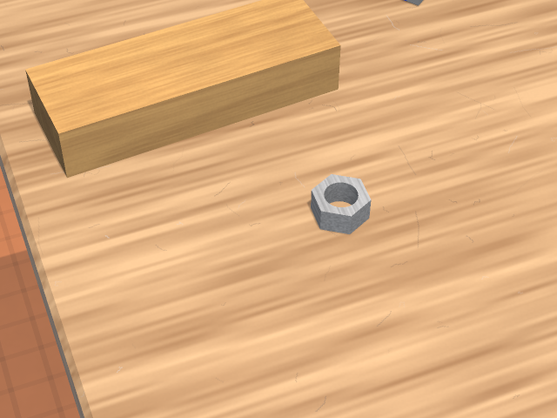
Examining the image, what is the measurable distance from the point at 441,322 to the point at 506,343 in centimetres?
1.9

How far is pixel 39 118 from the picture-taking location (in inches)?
14.51

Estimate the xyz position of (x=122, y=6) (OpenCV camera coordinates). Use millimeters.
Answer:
(-58, -76, 416)

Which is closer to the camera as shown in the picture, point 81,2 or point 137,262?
point 137,262

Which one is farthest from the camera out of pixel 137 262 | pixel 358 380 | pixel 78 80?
pixel 78 80

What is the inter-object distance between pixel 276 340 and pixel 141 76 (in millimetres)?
102

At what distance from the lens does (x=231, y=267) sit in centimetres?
33.0

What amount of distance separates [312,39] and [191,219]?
0.077m

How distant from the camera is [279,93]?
37.3 cm

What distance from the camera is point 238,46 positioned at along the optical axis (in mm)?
369

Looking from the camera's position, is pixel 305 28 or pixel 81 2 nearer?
pixel 305 28

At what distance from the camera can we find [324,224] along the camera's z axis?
338 mm

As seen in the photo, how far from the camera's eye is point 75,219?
0.343m

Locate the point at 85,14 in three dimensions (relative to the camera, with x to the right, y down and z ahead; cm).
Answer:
(-7.1, -7.2, 41.2)

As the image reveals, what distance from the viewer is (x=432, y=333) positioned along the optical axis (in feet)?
1.030

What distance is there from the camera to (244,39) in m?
0.372

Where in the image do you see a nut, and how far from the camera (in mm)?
(343, 193), 346 mm

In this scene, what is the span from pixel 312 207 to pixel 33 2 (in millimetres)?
148
